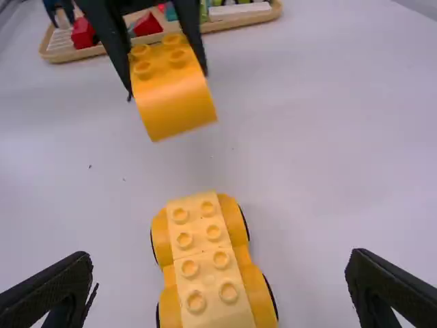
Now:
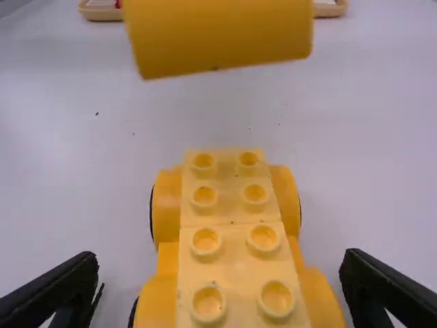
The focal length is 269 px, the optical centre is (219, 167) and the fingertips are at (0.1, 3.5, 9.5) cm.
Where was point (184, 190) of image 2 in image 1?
[170, 235]
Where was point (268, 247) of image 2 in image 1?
[223, 263]
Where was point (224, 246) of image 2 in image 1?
[199, 268]
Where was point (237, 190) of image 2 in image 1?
[203, 230]
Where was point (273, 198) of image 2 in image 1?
[224, 231]
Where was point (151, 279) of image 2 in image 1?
[163, 291]
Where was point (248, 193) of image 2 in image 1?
[209, 232]
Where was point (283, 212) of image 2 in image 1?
[232, 235]
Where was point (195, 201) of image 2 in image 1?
[179, 243]
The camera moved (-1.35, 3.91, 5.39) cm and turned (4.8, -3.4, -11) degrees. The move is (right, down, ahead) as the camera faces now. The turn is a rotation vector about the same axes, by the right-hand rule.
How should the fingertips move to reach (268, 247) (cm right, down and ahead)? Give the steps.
Match in image 1: (223, 263)
Lens distortion: small
Corrected for the turn = (223, 263) rotated by (-4.8, 3.4, 11) degrees = (218, 290)
Parallax in x = 218 - 268 = -50 px
Pixels from centre = 218 - 219 = -1 px
Depth = (focal length × move right - pixels from centre × move ahead) / parallax = (269 × (-1.35) - (-1) × 5.39) / (-50) = (-363.15 - (-5.39)) / (-50) = -357.76 / (-50) = 7.2 cm
Right of the camera = (x - centre x) × depth / focal length = (268 - 219) × 7.2 / 269 = 1.3 cm
Down from the camera = (y - centre y) × depth / focal length = (247 - 167) × 7.2 / 269 = 2.1 cm
Offset = (right, down, depth) - fingertips = (1.3, 2.1, 7.2) - (0.1, 3.5, 9.5) = (1.2, -1.4, -2.3) cm
If I closed now, would that point be between the fingertips? no
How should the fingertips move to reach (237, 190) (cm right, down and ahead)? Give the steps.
Match in image 1: (203, 230)
Lens distortion: small
Corrected for the turn = (203, 230) rotated by (-4.8, 3.4, 11) degrees = (205, 251)
Parallax in y = 251 - 190 = 61 px
Pixels from centre = 251 - 167 = 84 px
Depth = (focal length × move down - pixels from centre × move ahead) / parallax = (269 × 3.91 - 84 × 5.39) / 61 = (1051.79 - 452.76) / 61 = 599.03 / 61 = 9.8 cm
Right of the camera = (x - centre x) × depth / focal length = (237 - 219) × 9.8 / 269 = 0.7 cm
Down from the camera = (y - centre y) × depth / focal length = (190 - 167) × 9.8 / 269 = 0.8 cm
Offset = (right, down, depth) - fingertips = (0.7, 0.8, 9.8) - (0.1, 3.5, 9.5) = (0.6, -2.7, 0.3) cm
If I closed now, would that point be between the fingertips? no
